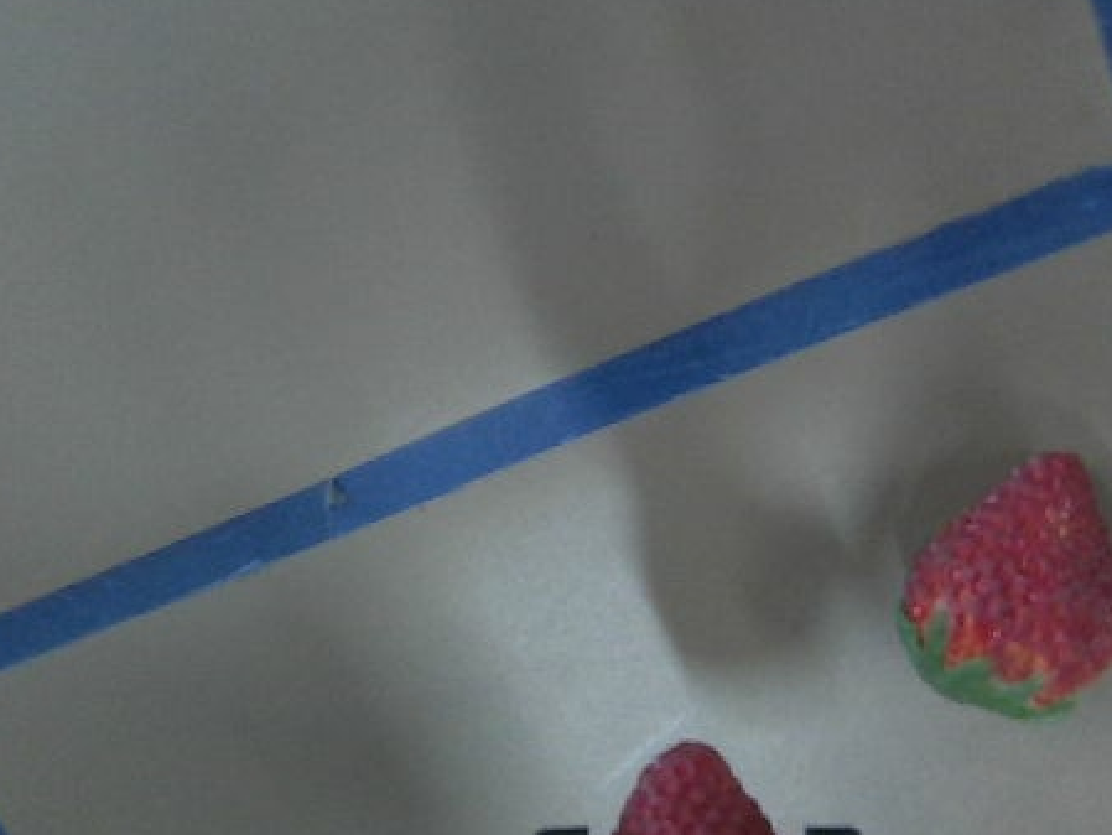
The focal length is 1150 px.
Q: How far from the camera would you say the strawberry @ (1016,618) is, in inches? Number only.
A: 6.2
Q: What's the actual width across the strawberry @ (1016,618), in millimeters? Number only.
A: 33
